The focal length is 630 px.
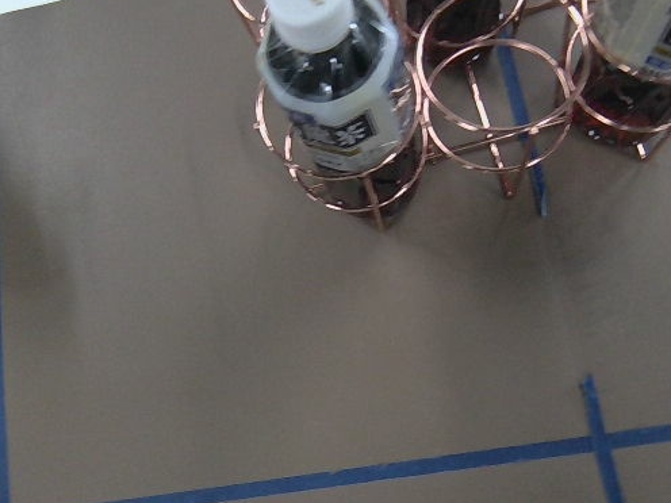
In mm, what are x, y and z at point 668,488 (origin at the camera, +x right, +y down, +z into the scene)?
(197, 140, 362)

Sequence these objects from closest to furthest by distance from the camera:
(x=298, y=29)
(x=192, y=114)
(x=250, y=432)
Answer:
(x=298, y=29) → (x=250, y=432) → (x=192, y=114)

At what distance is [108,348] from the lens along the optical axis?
17.71 inches

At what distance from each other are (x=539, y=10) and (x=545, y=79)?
0.05 m

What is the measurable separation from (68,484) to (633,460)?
370 millimetres

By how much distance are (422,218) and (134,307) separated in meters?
0.21

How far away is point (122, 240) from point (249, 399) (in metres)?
0.15

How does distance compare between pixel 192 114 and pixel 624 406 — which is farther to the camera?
pixel 192 114

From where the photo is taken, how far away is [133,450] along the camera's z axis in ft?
1.41

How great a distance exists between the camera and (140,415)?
434 mm

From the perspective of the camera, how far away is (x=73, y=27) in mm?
520

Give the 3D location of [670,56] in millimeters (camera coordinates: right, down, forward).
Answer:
(155, -91, 292)

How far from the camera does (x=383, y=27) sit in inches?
10.29

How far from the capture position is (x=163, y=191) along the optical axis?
47.0cm

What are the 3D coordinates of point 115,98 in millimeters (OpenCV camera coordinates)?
(-171, -119, 497)

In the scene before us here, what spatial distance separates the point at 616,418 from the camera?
1.235 ft

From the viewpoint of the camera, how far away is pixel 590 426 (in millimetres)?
378

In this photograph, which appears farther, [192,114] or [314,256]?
[192,114]

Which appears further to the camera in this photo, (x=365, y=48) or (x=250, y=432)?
(x=250, y=432)

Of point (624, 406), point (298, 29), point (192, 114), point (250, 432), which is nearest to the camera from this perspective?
point (298, 29)

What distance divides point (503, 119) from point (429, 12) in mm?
94

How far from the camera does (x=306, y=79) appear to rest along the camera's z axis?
0.26 meters

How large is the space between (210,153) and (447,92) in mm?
177
